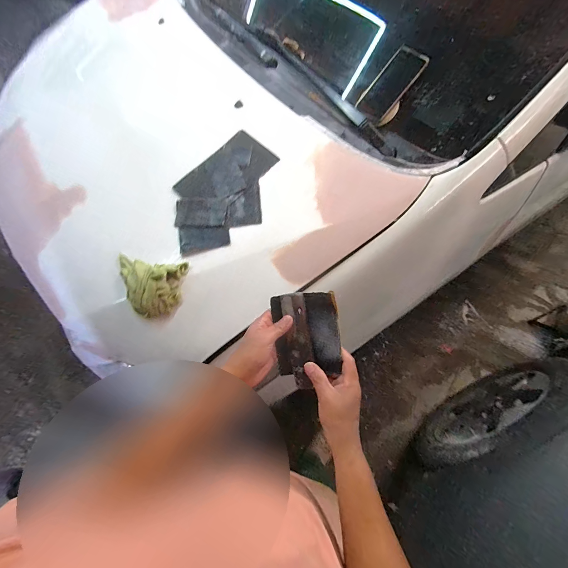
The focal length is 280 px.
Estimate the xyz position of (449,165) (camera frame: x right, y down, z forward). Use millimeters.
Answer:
(364, -262, 627)

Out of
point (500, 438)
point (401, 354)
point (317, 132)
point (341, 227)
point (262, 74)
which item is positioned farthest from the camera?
point (401, 354)

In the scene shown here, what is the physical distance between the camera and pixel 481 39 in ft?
2.098

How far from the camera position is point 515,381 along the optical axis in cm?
122.2

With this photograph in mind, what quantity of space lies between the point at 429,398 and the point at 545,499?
0.907 meters

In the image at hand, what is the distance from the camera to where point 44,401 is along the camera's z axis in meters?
1.458

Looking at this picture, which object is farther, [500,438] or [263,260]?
[500,438]

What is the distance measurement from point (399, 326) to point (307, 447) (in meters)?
1.123

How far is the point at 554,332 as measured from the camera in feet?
5.326

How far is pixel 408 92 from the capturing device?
2.228ft

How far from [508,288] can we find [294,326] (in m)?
2.070

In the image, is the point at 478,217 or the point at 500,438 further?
the point at 500,438

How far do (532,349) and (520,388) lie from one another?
73.0cm

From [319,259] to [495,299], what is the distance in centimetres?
195.0

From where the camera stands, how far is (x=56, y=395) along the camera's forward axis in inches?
58.64

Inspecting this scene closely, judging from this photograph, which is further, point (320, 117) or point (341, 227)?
point (320, 117)

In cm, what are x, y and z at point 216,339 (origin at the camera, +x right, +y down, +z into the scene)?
(-14.6, 12.1, 62.1)

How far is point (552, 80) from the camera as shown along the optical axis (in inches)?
22.91

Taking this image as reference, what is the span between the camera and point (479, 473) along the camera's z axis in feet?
2.794

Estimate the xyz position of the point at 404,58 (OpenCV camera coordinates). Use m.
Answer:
(0.270, -0.508, 0.640)

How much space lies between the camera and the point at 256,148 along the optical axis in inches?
26.88

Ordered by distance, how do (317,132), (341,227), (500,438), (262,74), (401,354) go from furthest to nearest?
1. (401,354)
2. (500,438)
3. (262,74)
4. (317,132)
5. (341,227)

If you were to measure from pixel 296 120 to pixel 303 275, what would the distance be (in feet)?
1.349
